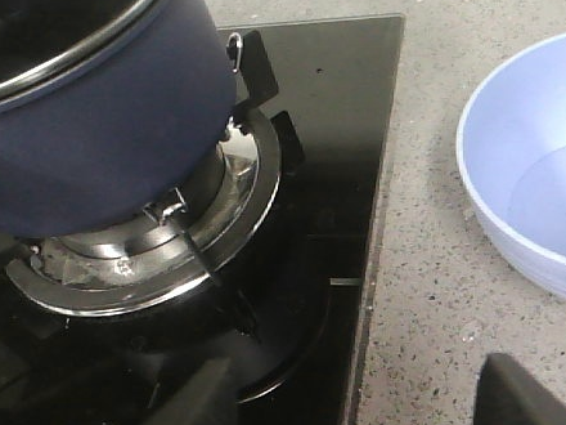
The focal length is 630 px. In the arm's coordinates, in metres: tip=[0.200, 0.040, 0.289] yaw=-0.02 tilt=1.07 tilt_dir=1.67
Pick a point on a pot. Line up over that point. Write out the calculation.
Pot: pixel (91, 85)
Going straight down, the gripper lands: below the image
Gap right in the image ≈ -0.110 m
Gap up in the image ≈ 0.155 m
Image right, in the arm's axes = (cos(yaw), sin(yaw)) = (cos(-0.02), sin(-0.02)) = (1.000, -0.020)
Image up, in the arm's axes = (-sin(yaw), cos(yaw)) = (0.020, 1.000)
Move = gap right × image right + gap up × image up = -0.110 × (1.000, -0.020) + 0.155 × (0.020, 1.000) = (-0.107, 0.157) m
Goal = tip + move = (0.200, 0.040) + (-0.107, 0.157) = (0.093, 0.197) m
Distance to move = √((-0.107)² + 0.157²) = 0.190 m
Lined up already (within 0.02 m)? 0.190 ≥ 0.02, so no
